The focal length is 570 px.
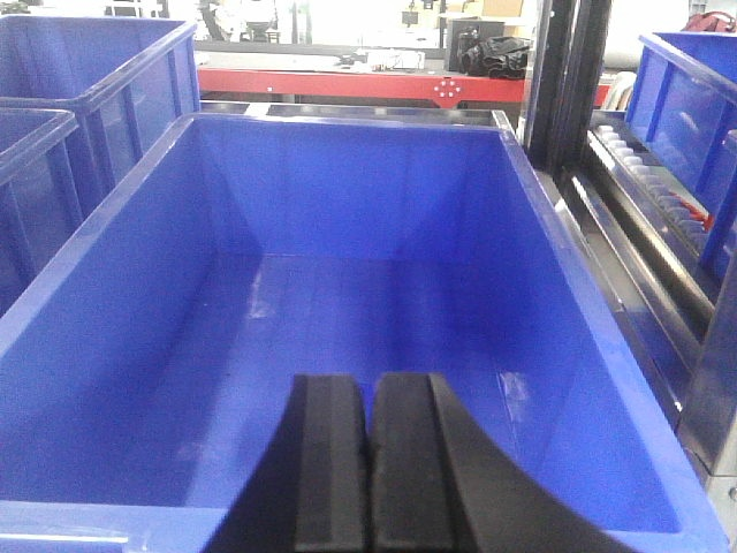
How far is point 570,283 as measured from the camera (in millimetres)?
376

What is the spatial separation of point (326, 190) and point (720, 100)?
548 mm

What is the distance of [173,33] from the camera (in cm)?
90.9

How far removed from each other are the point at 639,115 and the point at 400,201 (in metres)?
0.615

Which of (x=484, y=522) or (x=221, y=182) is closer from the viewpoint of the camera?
(x=484, y=522)

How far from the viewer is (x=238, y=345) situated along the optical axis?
0.550 m

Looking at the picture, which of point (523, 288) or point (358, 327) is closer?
point (523, 288)

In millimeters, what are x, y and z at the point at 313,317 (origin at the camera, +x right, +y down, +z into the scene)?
(-57, 64, 590)

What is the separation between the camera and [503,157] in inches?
22.33

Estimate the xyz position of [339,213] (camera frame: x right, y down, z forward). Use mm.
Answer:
(-34, -49, 652)

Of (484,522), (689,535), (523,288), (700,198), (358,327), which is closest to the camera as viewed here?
(484,522)

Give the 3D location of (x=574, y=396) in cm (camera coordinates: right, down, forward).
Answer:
(12.8, 8.8, 35.9)

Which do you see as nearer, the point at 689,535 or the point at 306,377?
the point at 306,377

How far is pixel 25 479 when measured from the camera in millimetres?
317

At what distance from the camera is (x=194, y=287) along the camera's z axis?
1.973ft

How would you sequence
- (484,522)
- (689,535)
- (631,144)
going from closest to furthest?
(484,522) < (689,535) < (631,144)

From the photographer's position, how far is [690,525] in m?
0.229

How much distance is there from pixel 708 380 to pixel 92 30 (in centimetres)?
99.9

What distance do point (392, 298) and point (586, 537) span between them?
0.555 metres

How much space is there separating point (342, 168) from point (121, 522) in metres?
0.451

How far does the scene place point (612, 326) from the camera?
1.116 ft

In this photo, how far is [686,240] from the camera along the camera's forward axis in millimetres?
722

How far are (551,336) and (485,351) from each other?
6.06 inches
